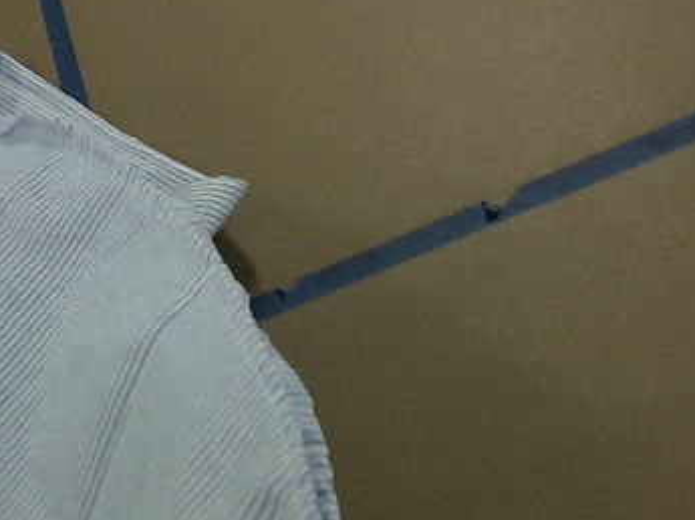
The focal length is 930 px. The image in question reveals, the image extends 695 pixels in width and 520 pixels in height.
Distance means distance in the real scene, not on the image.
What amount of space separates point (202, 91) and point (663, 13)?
0.17m

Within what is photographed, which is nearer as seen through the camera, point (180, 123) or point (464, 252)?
point (464, 252)

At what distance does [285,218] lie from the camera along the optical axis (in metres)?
0.33

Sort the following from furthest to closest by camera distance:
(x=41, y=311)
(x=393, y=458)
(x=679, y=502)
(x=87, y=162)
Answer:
(x=87, y=162)
(x=41, y=311)
(x=393, y=458)
(x=679, y=502)

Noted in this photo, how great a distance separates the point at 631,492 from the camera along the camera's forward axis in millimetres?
262

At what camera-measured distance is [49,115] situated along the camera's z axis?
0.37 meters

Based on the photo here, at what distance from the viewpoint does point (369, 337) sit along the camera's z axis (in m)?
0.30

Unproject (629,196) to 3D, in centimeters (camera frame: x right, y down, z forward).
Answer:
(8.8, -2.0, 30.6)

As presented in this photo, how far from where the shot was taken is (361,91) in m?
0.35

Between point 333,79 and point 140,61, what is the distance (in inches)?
3.39

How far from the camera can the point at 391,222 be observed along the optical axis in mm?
320

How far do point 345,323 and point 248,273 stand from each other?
0.135 ft

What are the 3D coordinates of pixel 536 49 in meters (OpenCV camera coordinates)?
(0.066, -0.074, 0.343)

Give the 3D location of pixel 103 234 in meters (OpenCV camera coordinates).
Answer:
(-0.084, -0.009, 0.316)

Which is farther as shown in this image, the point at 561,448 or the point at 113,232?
the point at 113,232

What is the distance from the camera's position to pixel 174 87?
374mm

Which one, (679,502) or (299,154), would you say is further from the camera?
(299,154)

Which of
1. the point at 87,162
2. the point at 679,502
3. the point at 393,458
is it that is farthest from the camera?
the point at 87,162

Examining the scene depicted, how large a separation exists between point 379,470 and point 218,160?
137 millimetres

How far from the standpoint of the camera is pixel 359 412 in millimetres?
289

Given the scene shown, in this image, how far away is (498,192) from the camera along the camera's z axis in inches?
12.48

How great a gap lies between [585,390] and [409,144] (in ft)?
0.35
